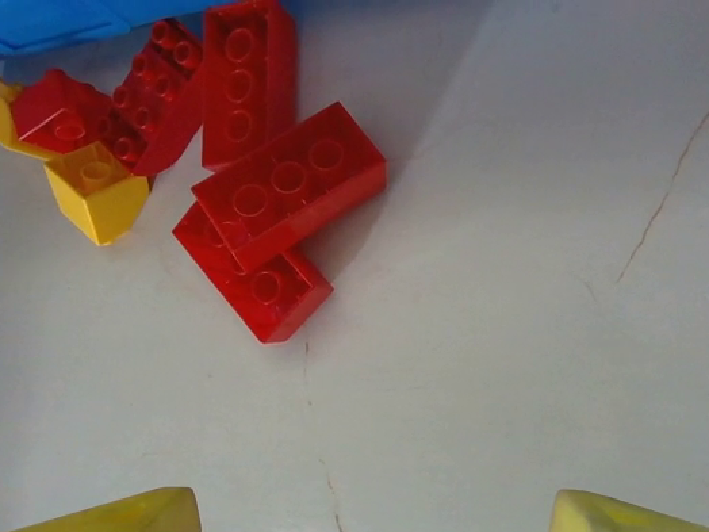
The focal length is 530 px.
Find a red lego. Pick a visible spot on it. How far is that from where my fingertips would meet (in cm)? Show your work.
Where the fingertips would meet: pixel (375, 515), depth ~ 9.4 cm
Red lego: pixel (252, 48), depth ~ 20.6 cm
Ahead = object depth - fingertip depth = 20.6 - 9.4 = 11.2 cm
Right of the fingertips ~ -4.6 cm
Down from the fingertips ~ -14.2 cm
Total distance = sqrt(ahead**2 + right**2 + down**2) = sqrt(11.2**2 + (-4.6)**2 + (-14.2)**2) = 18.7 cm
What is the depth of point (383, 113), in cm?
21.0
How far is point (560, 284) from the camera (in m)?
0.187
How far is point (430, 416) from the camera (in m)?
0.205
